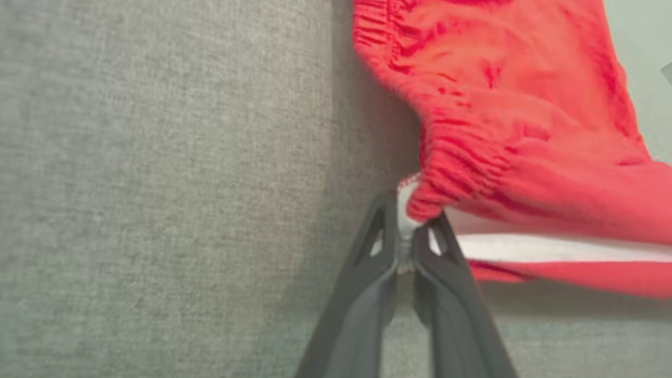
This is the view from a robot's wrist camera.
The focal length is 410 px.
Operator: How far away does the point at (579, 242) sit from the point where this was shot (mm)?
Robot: It's 147 mm away.
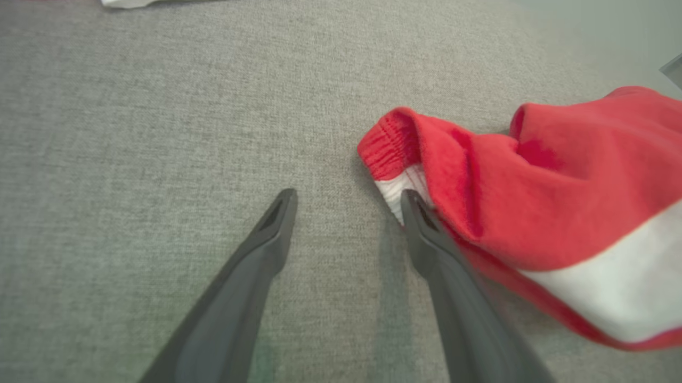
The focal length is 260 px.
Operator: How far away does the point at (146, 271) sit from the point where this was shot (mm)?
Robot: It's 79 mm away.
